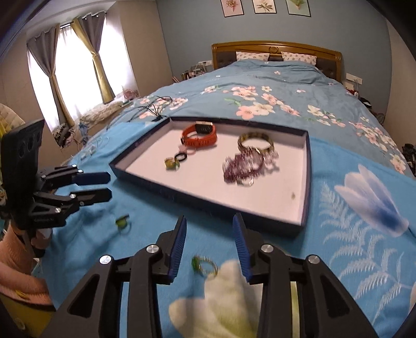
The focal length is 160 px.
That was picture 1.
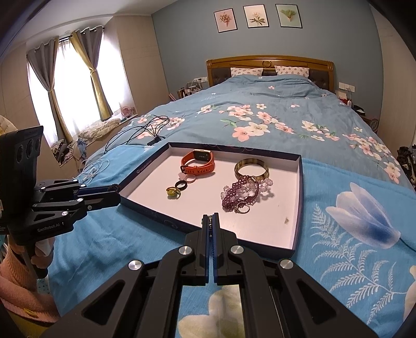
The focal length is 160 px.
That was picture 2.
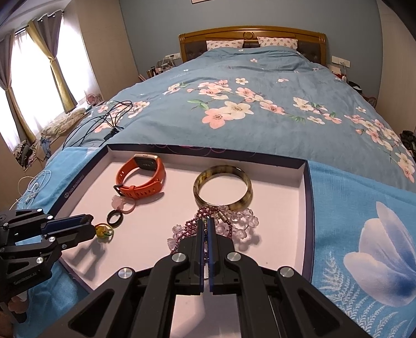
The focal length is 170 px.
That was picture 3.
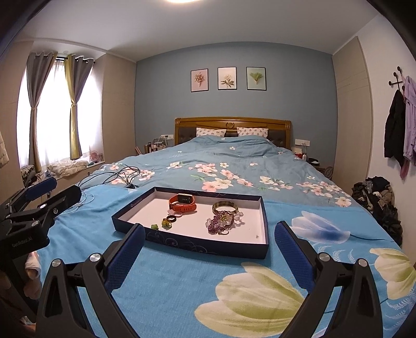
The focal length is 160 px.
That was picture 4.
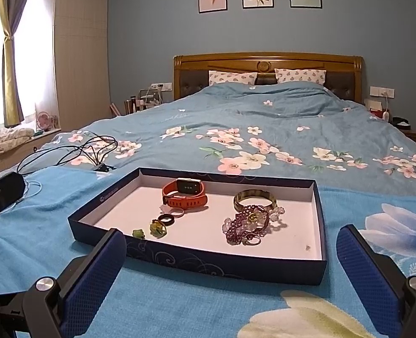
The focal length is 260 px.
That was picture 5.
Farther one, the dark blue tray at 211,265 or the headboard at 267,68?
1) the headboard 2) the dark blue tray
1
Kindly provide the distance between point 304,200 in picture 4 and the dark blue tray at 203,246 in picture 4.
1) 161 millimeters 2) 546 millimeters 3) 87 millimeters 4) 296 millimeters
2
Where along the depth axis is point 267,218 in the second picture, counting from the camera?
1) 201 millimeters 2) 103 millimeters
1
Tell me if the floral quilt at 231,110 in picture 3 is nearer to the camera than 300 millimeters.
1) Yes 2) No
2
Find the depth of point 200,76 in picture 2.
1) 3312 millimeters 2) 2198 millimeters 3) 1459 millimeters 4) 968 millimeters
2
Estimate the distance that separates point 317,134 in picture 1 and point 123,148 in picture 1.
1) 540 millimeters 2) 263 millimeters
1
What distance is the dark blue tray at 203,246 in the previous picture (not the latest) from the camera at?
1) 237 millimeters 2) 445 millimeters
1
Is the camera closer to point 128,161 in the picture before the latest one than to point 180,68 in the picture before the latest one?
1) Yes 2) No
1
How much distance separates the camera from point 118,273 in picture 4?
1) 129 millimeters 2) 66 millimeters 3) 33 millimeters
2
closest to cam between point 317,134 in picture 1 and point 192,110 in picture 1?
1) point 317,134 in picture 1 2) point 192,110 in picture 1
1
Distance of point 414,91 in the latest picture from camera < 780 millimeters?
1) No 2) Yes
1
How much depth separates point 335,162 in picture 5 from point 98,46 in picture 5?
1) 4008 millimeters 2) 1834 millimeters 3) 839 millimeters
2
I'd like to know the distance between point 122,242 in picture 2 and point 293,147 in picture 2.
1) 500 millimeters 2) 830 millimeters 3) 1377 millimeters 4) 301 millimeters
1
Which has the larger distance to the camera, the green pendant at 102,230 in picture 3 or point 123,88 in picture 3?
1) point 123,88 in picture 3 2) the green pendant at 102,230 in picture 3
1
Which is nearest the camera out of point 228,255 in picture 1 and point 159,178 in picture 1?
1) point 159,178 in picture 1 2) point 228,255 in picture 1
2
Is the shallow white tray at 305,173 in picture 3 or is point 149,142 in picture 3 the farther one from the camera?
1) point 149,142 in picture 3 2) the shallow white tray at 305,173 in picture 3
1
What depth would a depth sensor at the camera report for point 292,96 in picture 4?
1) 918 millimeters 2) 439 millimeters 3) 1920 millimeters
3
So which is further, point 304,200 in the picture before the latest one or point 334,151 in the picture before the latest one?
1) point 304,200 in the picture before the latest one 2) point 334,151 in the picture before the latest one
2
